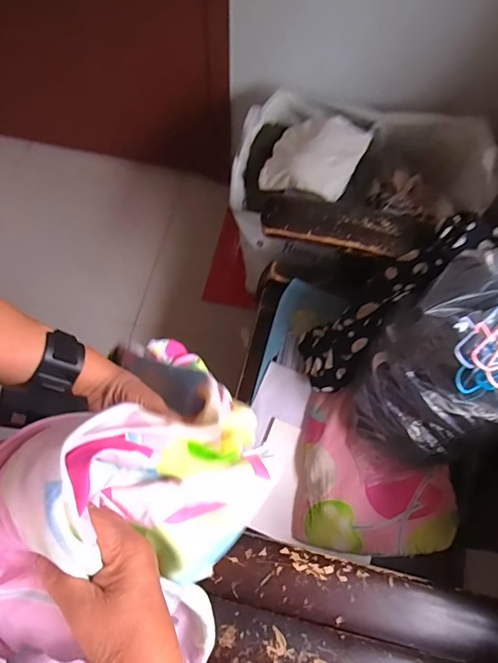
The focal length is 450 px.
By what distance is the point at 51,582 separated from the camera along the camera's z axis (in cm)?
26.4

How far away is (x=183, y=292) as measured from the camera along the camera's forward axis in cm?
138.7

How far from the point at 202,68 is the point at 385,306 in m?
1.109

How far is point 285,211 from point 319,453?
46.7 centimetres

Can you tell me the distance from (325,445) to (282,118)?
75.5 centimetres

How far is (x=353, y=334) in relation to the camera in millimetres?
869

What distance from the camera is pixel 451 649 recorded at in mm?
617

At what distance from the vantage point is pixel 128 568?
0.270 meters

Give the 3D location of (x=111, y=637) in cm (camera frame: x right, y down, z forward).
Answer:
(-8.1, 18.1, 24.9)

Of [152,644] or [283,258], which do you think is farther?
[283,258]

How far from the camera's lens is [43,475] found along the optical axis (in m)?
0.261

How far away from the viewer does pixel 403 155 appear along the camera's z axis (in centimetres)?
122.5

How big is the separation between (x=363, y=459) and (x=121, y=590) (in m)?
0.672

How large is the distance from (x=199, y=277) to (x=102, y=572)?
3.834 feet

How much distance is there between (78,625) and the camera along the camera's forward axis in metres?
0.251

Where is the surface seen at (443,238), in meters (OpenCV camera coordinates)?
(0.330, -0.155, 0.799)

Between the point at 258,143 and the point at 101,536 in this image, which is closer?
the point at 101,536

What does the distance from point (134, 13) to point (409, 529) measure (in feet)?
4.922

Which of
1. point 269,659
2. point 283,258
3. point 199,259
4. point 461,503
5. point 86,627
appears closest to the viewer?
point 86,627

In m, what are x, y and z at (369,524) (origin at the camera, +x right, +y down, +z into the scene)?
(0.226, 0.363, 0.827)

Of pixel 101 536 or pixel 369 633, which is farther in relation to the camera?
pixel 369 633

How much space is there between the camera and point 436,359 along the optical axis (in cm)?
68.3

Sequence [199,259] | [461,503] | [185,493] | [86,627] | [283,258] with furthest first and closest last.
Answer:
[199,259] → [283,258] → [461,503] → [185,493] → [86,627]
